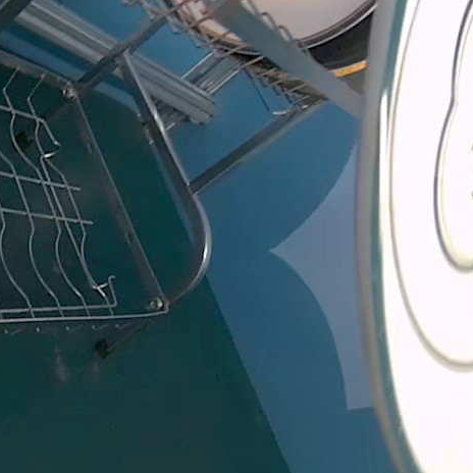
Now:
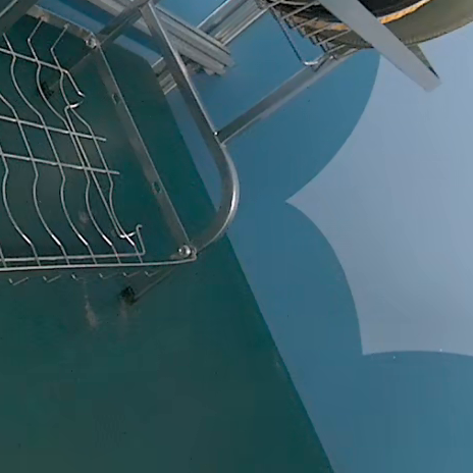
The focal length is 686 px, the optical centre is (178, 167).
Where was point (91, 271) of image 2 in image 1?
[57, 324]
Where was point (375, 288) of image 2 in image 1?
[359, 340]
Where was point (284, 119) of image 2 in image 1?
[267, 168]
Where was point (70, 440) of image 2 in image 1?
out of view
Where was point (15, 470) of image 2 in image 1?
out of view
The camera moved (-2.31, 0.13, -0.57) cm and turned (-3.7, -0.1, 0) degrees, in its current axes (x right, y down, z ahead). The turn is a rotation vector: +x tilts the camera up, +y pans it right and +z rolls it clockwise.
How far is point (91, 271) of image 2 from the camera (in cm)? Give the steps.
Same point in image 1: (57, 324)
Lens distortion: small, but non-square pixels can throw off triangulation
Depth by eye ~ 60.2 cm
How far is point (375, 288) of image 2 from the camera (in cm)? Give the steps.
Same point in image 1: (359, 340)
Lens distortion: small, but non-square pixels can throw off triangulation
Depth by eye ~ 83.9 cm
